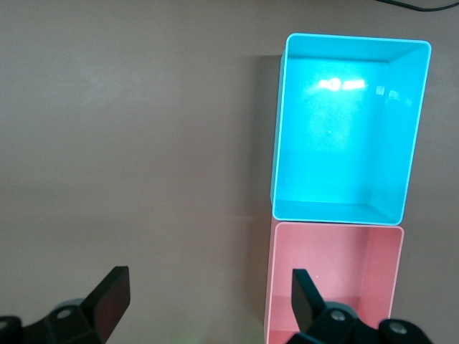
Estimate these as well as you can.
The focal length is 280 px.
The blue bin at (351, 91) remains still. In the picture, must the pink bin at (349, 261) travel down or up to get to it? up
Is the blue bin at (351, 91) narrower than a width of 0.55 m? yes
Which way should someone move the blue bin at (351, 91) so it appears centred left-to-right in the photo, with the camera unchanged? left
